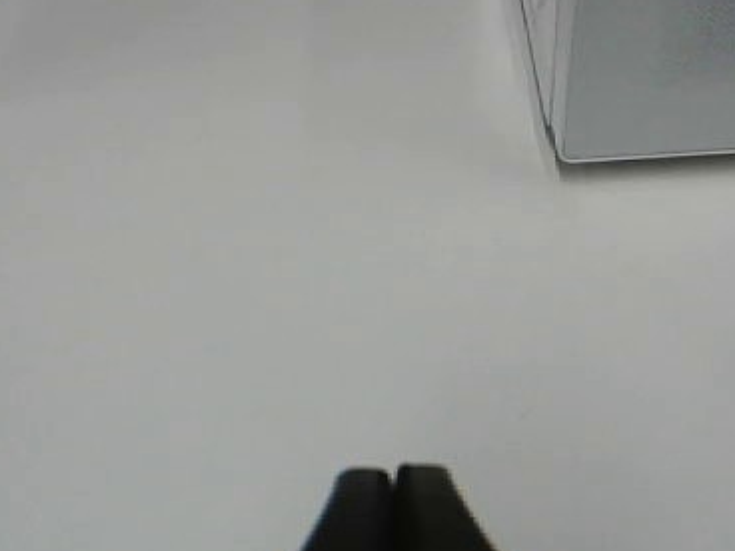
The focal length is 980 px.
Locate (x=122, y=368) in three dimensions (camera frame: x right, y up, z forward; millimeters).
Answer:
(-116, -44, 473)

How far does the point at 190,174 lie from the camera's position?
568 millimetres

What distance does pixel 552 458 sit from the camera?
41.9 cm

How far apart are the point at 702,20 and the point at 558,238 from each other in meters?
0.125

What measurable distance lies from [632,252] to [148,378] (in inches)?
9.70

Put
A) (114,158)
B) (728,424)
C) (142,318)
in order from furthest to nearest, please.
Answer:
(114,158)
(142,318)
(728,424)

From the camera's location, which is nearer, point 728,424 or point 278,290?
point 728,424

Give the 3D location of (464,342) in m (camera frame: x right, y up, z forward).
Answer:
(0.046, -0.032, 0.467)

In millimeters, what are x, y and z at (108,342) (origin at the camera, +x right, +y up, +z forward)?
(-126, -33, 485)

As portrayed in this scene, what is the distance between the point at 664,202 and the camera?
519 mm

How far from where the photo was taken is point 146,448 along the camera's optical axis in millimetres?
440

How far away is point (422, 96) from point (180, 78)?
6.18 inches

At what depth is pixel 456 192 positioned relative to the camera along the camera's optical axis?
53.9 cm

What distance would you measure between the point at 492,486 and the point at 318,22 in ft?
1.217

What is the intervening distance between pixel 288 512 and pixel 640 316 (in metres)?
0.190

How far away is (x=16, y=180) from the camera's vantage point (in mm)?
577

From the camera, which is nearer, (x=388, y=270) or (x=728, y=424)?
(x=728, y=424)

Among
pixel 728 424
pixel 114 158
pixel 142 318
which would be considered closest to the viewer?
pixel 728 424

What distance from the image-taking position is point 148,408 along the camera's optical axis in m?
0.455

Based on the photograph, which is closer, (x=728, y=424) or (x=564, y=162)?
(x=728, y=424)

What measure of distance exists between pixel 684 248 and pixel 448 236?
11.9 cm

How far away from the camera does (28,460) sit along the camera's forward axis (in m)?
0.441

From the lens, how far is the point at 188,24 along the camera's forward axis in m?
0.675
